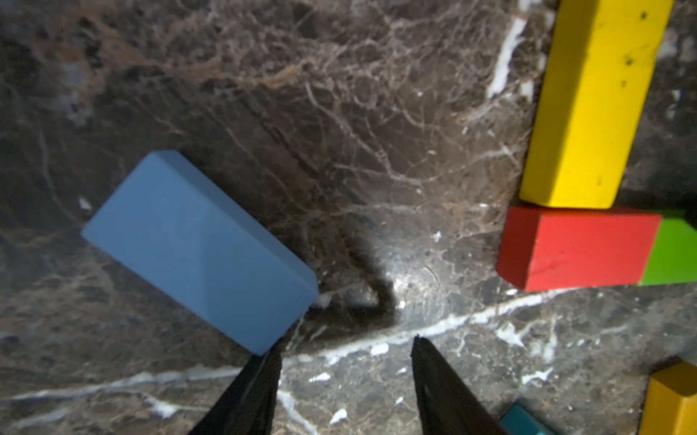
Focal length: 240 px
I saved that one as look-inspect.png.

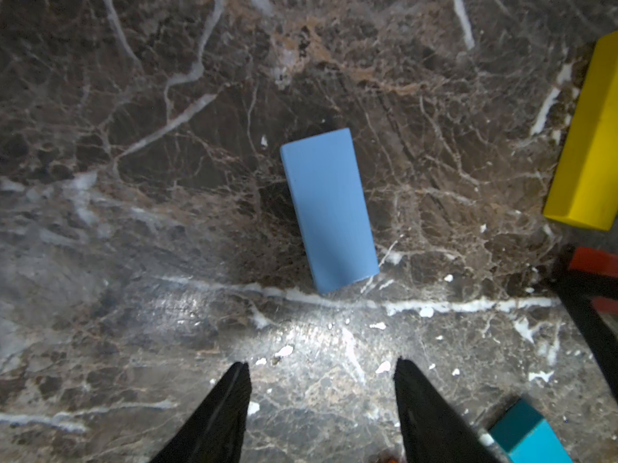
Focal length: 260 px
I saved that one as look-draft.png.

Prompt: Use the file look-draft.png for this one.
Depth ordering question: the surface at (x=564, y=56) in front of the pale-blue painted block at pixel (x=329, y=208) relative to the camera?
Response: nope

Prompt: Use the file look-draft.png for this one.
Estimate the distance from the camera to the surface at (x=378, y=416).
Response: Estimated at 14 centimeters.

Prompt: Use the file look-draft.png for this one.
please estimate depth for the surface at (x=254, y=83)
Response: About 11 centimeters.

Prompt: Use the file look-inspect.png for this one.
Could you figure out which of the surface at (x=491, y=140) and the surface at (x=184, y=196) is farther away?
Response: The surface at (x=491, y=140) is further away.

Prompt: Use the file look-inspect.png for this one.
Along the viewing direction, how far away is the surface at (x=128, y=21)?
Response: 7 centimeters.

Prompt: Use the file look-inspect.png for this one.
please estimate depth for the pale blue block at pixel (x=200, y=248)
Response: Somewhere near 7 centimeters.

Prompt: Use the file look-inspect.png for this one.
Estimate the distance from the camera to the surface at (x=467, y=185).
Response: 10 centimeters, roughly.

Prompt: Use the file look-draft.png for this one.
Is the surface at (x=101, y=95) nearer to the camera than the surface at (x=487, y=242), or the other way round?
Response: The surface at (x=101, y=95) is closer to the camera.

